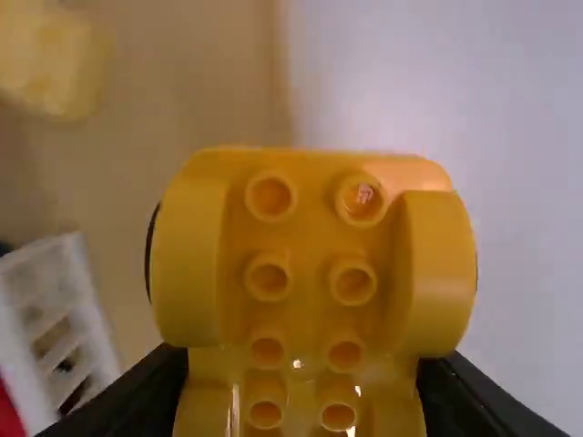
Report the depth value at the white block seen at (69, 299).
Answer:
15.2 cm
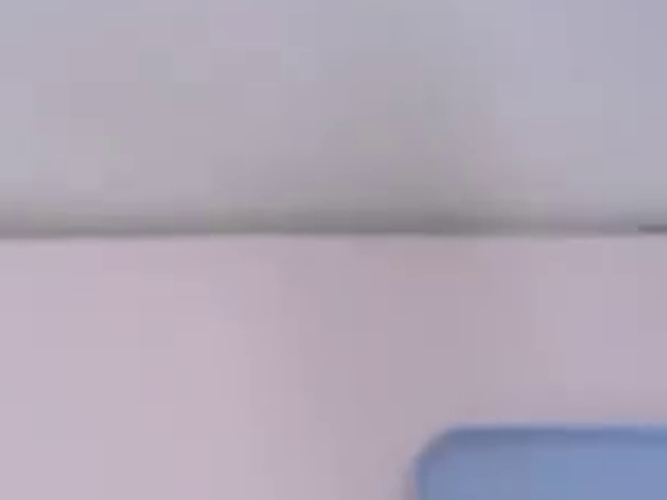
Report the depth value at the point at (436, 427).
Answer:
47.8 cm
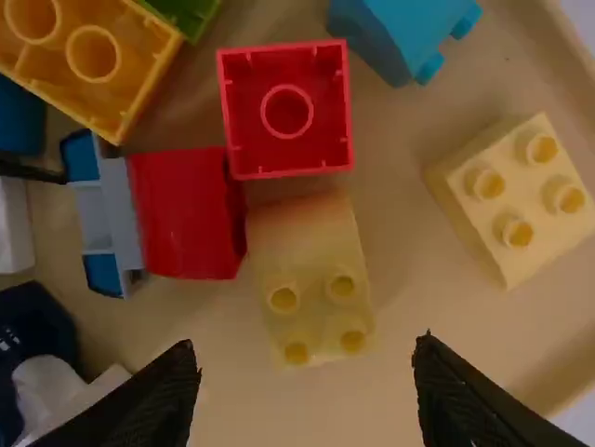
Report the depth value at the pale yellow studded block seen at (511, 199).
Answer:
10.2 cm
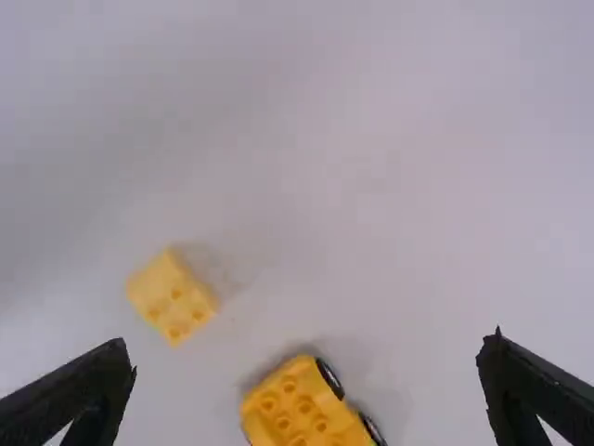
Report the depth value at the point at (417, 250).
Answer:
23.5 cm
